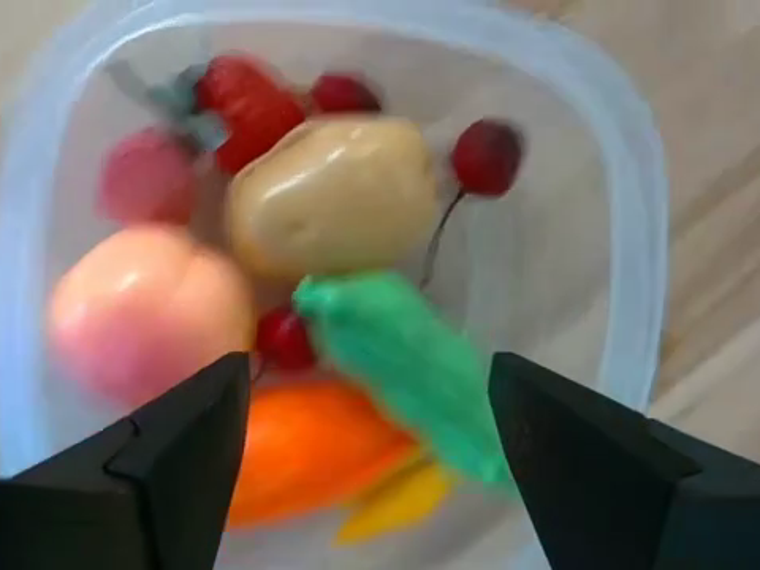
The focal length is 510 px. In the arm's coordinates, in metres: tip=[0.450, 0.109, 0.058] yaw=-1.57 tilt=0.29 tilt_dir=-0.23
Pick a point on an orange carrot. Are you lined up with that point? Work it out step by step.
Orange carrot: at (301, 466)
Spot straight below the gripper: (368, 358)
Error right in the image ≈ -0.017 m
Error up in the image ≈ -0.030 m
Image right, in the arm's axes = (cos(yaw), sin(yaw)) = (cos(-1.57), sin(-1.57)) = (0.001, -1.000)
Image up, in the arm's axes = (-sin(yaw), cos(yaw)) = (1.000, 0.001)
Move = error right * image right + error up * image up = -0.017 * (0.001, -1.000) + (-0.030) * (1.000, 0.001) = (-0.030, 0.017) m
Target = tip + move = (0.450, 0.109) + (-0.030, 0.017) = (0.420, 0.126) m
Distance to move = sqrt((-0.030)^2 + 0.017^2) = 0.034 m
Lined up (within 0.02 m)? 0.034 >= 0.02, so no
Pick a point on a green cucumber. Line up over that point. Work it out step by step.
Green cucumber: at (410, 372)
Spot straight below the gripper: (368, 358)
Error right in the image ≈ 0.011 m
Error up in the image ≈ -0.003 m
Image right, in the arm's axes = (cos(yaw), sin(yaw)) = (cos(-1.57), sin(-1.57)) = (0.001, -1.000)
Image up, in the arm's axes = (-sin(yaw), cos(yaw)) = (1.000, 0.001)
Move = error right * image right + error up * image up = 0.011 * (0.001, -1.000) + (-0.003) * (1.000, 0.001) = (-0.003, -0.011) m
Target = tip + move = (0.450, 0.109) + (-0.003, -0.011) = (0.447, 0.098) m
Distance to move = sqrt((-0.003)^2 + (-0.011)^2) = 0.011 m
Lined up to begin with (within 0.02 m)? 0.011 < 0.02, so yes
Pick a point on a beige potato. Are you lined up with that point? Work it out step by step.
Beige potato: at (328, 197)
Spot straight below the gripper: (368, 358)
Error right in the image ≈ -0.010 m
Error up in the image ≈ 0.042 m
Image right, in the arm's axes = (cos(yaw), sin(yaw)) = (cos(-1.57), sin(-1.57)) = (0.001, -1.000)
Image up, in the arm's axes = (-sin(yaw), cos(yaw)) = (1.000, 0.001)
Move = error right * image right + error up * image up = -0.010 * (0.001, -1.000) + 0.042 * (1.000, 0.001) = (0.042, 0.010) m
Target = tip + move = (0.450, 0.109) + (0.042, 0.010) = (0.492, 0.119) m
Distance to move = sqrt(0.042^2 + 0.010^2) = 0.043 m
Lined up (within 0.02 m)? 0.043 >= 0.02, so no
